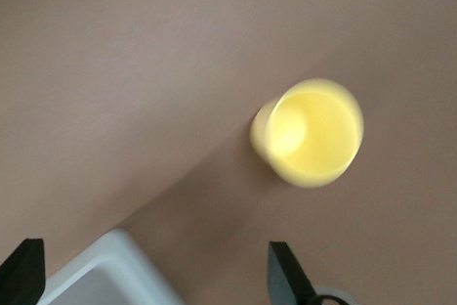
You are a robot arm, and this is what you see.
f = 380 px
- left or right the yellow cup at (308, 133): Right
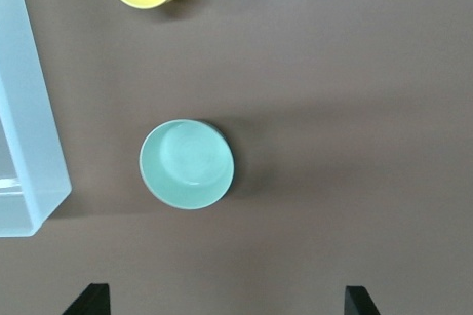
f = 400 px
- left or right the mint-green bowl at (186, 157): Left
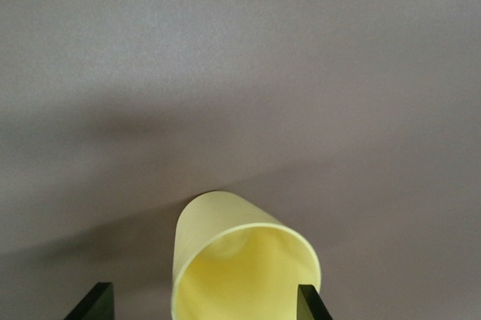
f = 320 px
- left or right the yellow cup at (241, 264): Right
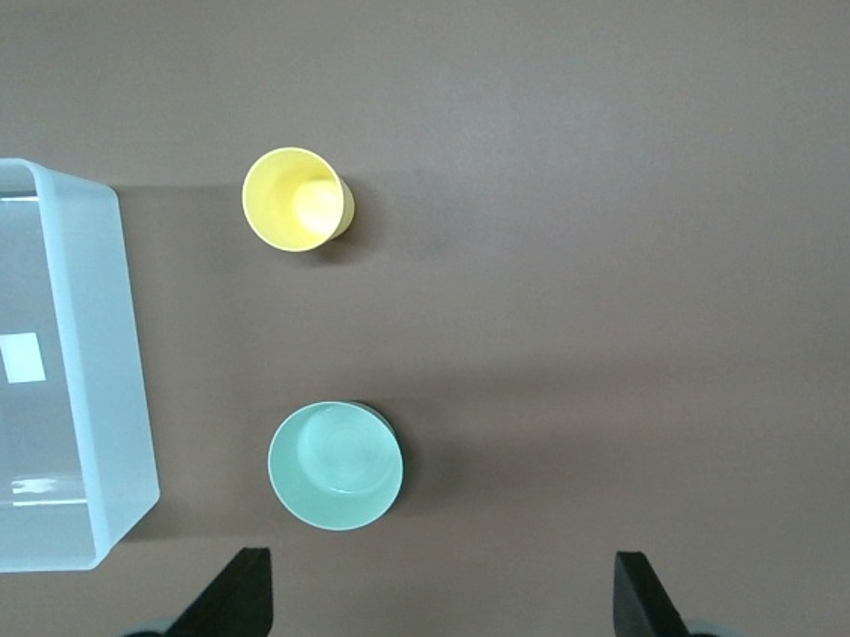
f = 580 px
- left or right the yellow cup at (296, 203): Left
